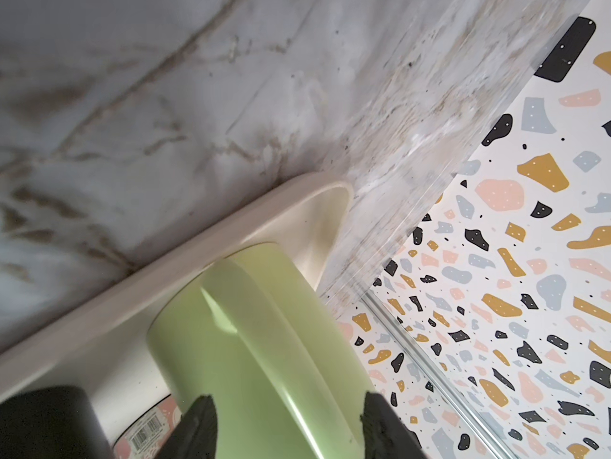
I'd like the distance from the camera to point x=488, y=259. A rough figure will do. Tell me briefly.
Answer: It's roughly 53 centimeters from the lens.
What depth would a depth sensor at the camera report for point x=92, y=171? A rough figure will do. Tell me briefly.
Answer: That's 7 centimeters.
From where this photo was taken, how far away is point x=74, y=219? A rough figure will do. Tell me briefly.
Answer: Roughly 8 centimeters.
